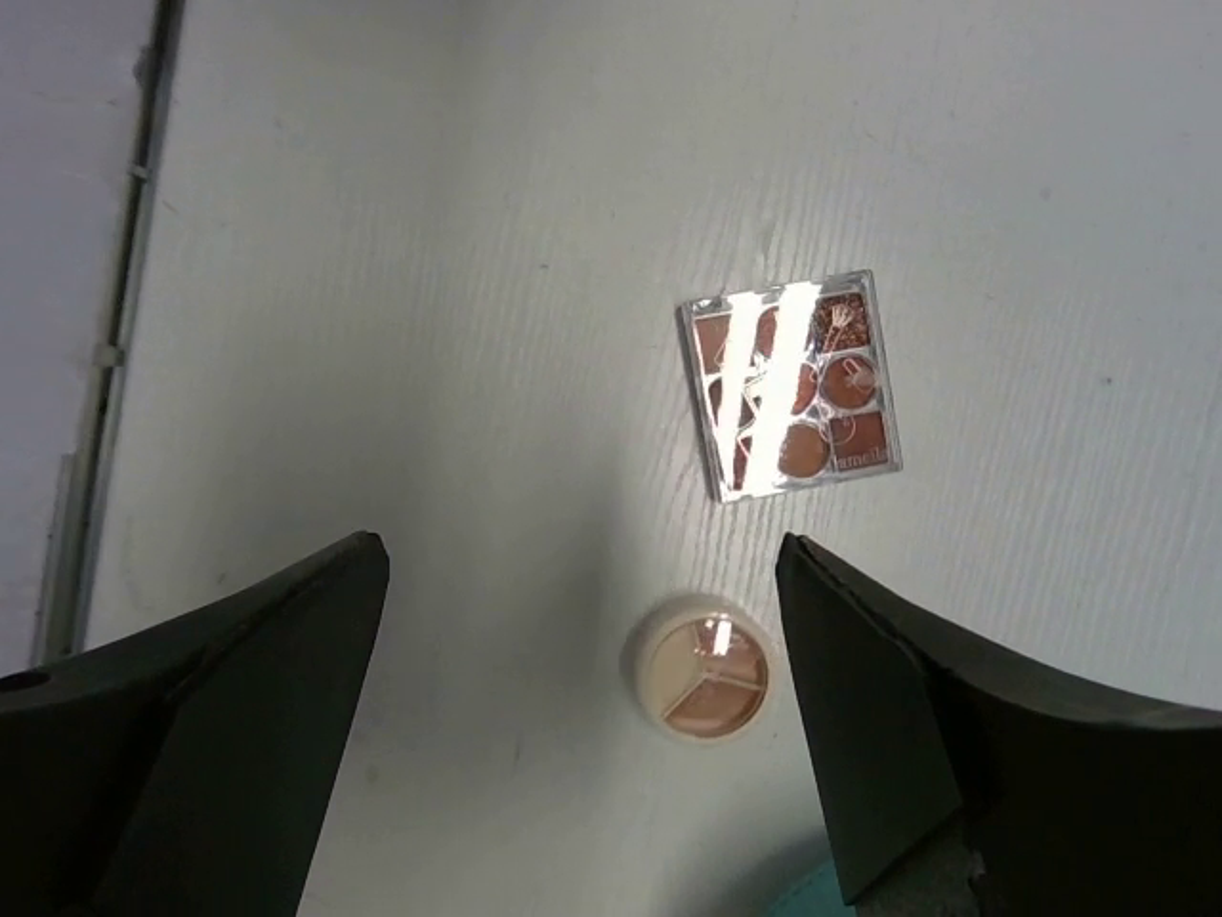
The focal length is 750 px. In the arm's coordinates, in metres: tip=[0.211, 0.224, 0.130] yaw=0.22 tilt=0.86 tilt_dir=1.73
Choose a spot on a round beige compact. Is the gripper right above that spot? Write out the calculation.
Round beige compact: pixel (707, 658)
Spot straight below the gripper: (569, 508)
Error right in the picture ≈ 0.046 m
Error up in the picture ≈ -0.049 m
Picture right, in the arm's axes = (cos(yaw), sin(yaw)) = (cos(0.22), sin(0.22)) = (0.976, 0.218)
Picture up, in the arm's axes = (-sin(yaw), cos(yaw)) = (-0.218, 0.976)
Move = error right · picture right + error up · picture up = 0.046 · (0.976, 0.218) + (-0.049) · (-0.218, 0.976) = (0.056, -0.038) m
New position = tip + move = (0.211, 0.224) + (0.056, -0.038) = (0.267, 0.186) m
Length of the move = √(0.056² + (-0.038)²) = 0.068 m
Lined up (within 0.02 m)? 0.068 ≥ 0.02, so no
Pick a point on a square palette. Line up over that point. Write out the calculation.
Square palette: pixel (787, 358)
Spot straight below the gripper: (569, 508)
Error right in the picture ≈ 0.076 m
Error up in the picture ≈ 0.054 m
Picture right, in the arm's axes = (cos(yaw), sin(yaw)) = (cos(0.22), sin(0.22)) = (0.976, 0.218)
Picture up, in the arm's axes = (-sin(yaw), cos(yaw)) = (-0.218, 0.976)
Move = error right · picture right + error up · picture up = 0.076 · (0.976, 0.218) + 0.054 · (-0.218, 0.976) = (0.062, 0.069) m
New position = tip + move = (0.211, 0.224) + (0.062, 0.069) = (0.273, 0.293) m
Length of the move = √(0.062² + 0.069²) = 0.093 m
Lined up to begin with (within 0.02 m)? 0.093 ≥ 0.02, so no
